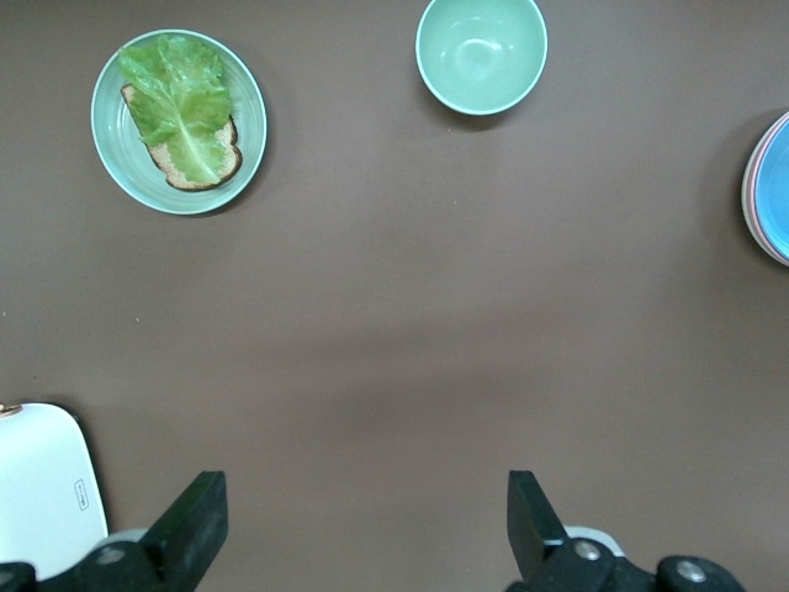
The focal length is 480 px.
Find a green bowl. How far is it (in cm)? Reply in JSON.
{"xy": [481, 48], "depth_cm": 52.4}
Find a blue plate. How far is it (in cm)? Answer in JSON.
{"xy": [771, 200], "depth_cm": 52.5}
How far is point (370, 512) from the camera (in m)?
0.62
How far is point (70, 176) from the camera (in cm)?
56.7
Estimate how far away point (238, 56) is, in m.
0.54
